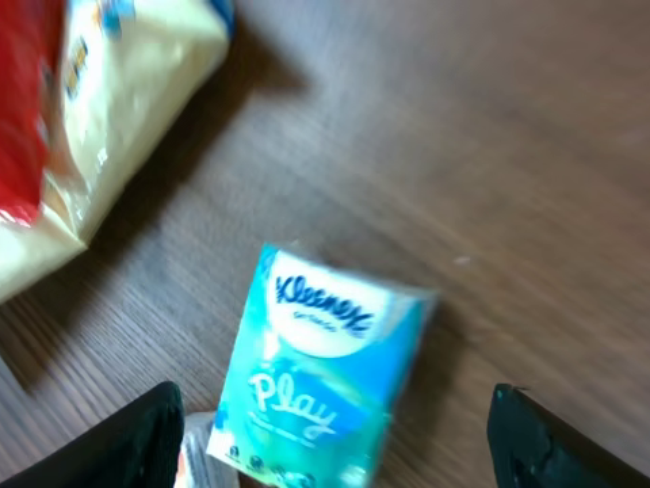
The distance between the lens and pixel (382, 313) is 12 centimeters.
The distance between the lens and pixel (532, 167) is 14 centimeters.
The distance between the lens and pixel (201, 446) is 15 centimeters.
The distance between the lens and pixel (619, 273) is 13 centimeters.
